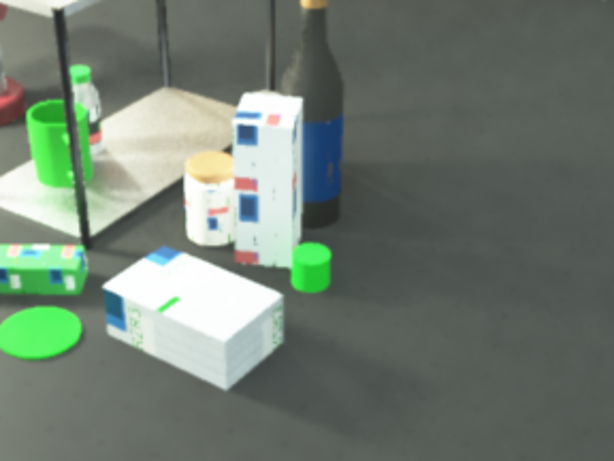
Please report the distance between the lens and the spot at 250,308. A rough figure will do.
1.2m
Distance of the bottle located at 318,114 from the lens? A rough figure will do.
1.3m
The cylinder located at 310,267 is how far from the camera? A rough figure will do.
1.3m
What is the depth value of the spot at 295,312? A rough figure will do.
1.3m
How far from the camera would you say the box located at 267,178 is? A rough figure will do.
1.3m
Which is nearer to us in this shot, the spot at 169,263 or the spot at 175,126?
the spot at 169,263
